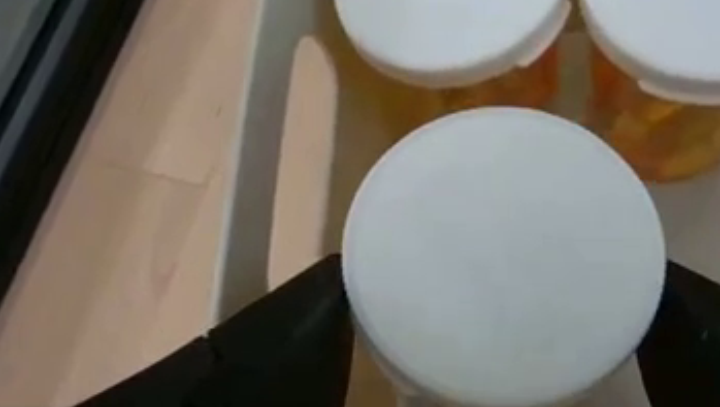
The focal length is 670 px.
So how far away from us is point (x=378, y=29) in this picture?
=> Around 126 millimetres.
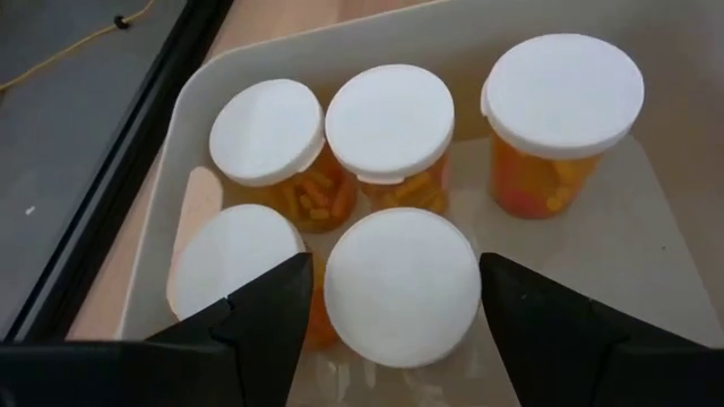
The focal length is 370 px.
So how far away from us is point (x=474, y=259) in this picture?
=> Around 102 millimetres.
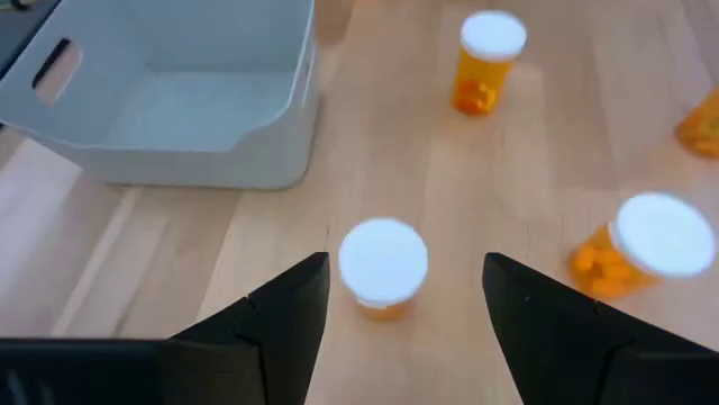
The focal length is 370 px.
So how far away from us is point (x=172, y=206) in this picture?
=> Around 273 millimetres.
